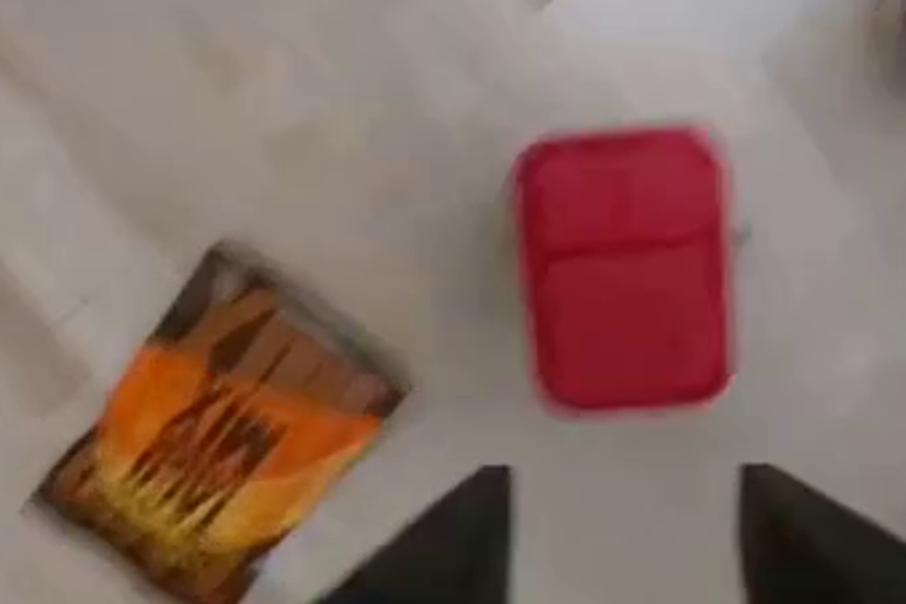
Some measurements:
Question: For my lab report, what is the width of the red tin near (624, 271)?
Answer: My estimate is 4.7 cm.

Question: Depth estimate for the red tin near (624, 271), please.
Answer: I'd estimate 19.6 cm.

